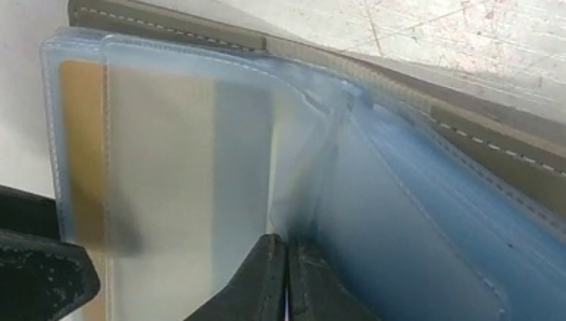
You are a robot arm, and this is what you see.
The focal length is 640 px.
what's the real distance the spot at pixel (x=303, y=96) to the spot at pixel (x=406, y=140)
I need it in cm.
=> 2.5
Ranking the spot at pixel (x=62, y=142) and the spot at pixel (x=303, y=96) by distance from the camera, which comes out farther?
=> spot at pixel (x=62, y=142)
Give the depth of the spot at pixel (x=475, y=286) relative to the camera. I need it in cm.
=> 10.0
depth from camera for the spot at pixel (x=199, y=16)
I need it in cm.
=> 14.6
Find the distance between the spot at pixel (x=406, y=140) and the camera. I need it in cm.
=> 11.4
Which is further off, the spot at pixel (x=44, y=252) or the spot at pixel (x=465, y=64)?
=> spot at pixel (x=44, y=252)
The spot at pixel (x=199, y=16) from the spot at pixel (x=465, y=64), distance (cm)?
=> 6.3
